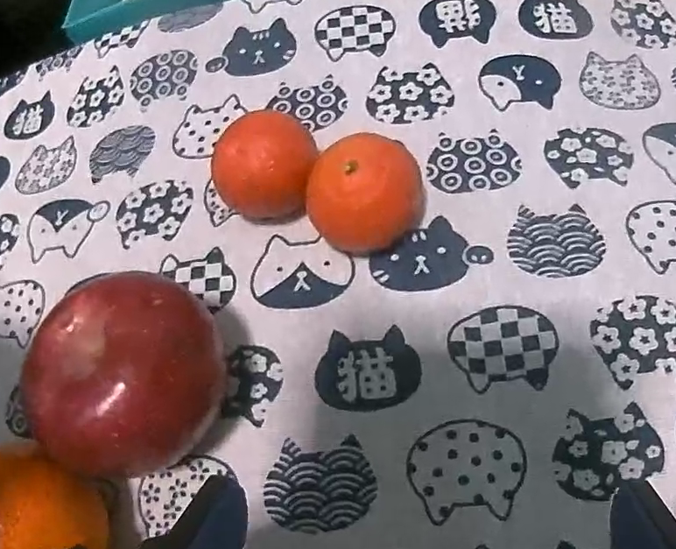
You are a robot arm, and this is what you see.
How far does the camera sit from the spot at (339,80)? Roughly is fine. Depth: 26 cm.
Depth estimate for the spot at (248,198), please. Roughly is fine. It's roughly 22 cm from the lens.
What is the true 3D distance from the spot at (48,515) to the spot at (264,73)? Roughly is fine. It's about 23 cm.
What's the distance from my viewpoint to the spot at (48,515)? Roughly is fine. About 14 cm.
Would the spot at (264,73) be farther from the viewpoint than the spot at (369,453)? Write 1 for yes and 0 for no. 1
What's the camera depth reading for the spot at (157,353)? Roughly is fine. 15 cm or so.
